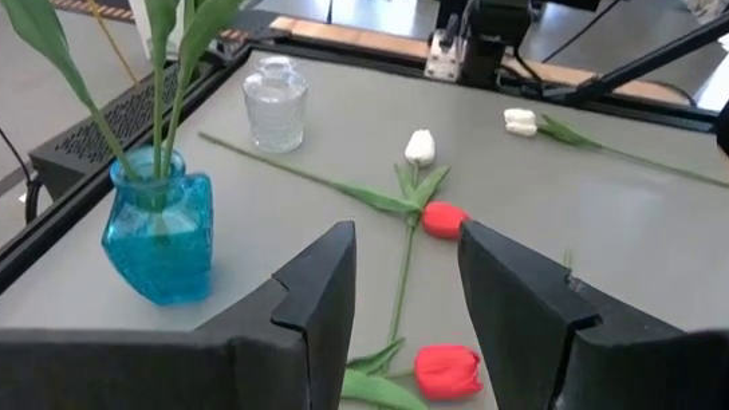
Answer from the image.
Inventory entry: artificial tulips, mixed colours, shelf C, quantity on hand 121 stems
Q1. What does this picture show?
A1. A robot gripper is over a grey table where red and white tulips lie near a clear glass vase and a blue one holding green stems.

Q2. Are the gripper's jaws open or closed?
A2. The gripper's jaws are open.

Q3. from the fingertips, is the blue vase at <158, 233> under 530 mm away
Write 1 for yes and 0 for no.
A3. 1

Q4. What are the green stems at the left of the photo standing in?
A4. A blue glass vase

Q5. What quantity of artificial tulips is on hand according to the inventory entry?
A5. 121 stems

